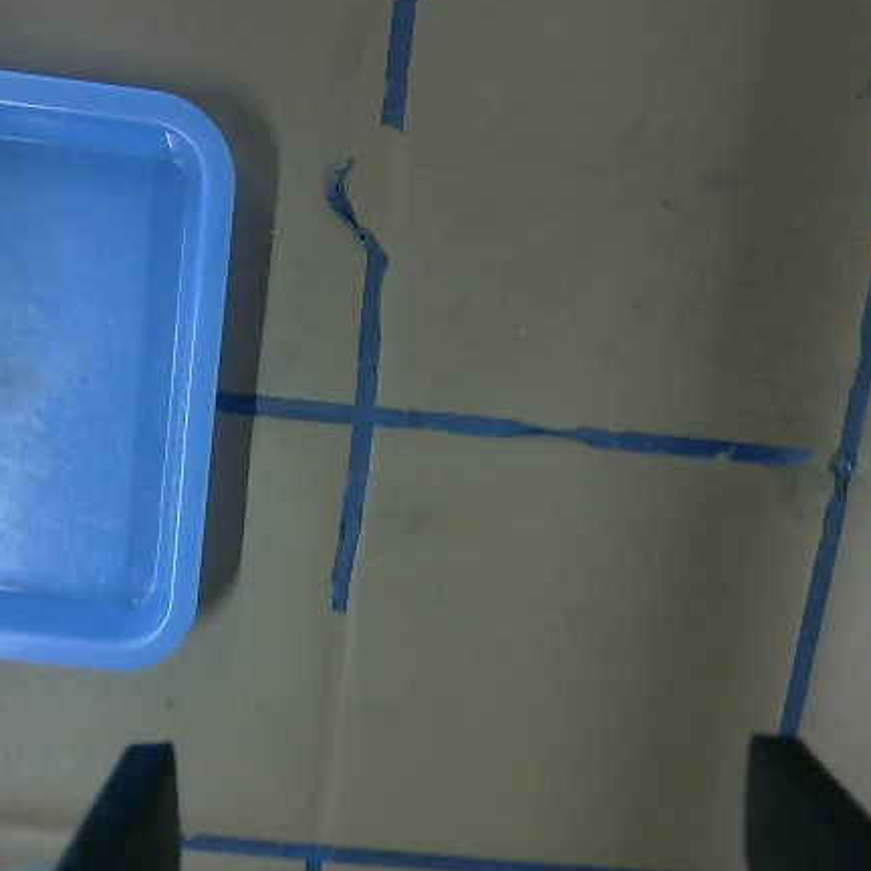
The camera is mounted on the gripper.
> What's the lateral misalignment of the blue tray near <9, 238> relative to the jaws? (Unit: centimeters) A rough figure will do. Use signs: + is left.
19
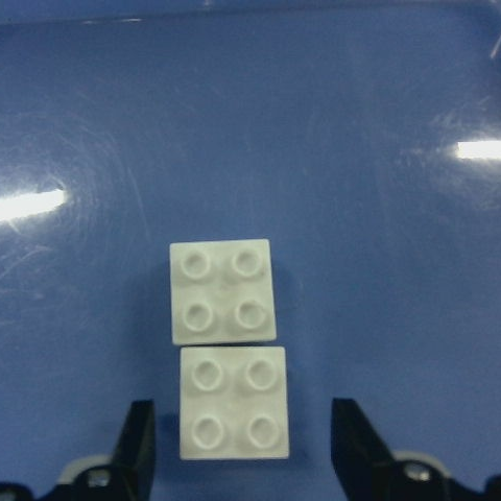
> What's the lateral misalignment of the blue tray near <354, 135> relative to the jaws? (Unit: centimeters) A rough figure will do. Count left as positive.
-4
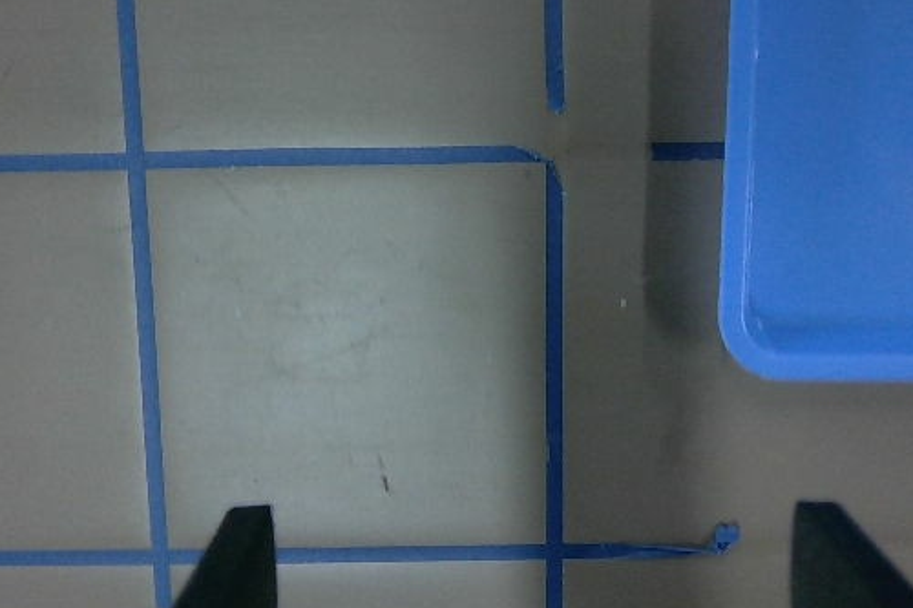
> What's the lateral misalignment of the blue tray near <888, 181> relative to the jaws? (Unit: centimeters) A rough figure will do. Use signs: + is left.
-22
